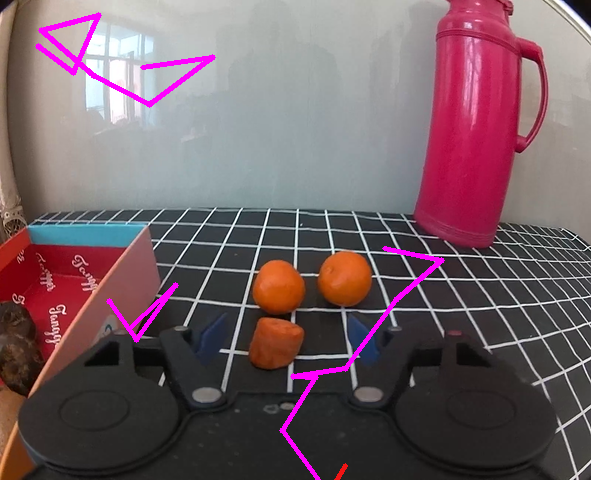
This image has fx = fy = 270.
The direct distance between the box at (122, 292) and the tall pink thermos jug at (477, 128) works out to 39.2 cm.
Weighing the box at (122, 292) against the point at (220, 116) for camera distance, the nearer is the box at (122, 292).
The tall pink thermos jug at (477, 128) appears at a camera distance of 25.1 cm.
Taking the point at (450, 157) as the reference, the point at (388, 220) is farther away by 7.7 cm.
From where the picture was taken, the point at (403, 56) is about 30.0 cm away.
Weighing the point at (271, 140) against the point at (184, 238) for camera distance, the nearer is the point at (184, 238).
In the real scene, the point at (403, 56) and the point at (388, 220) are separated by 25.0 cm, point to point.
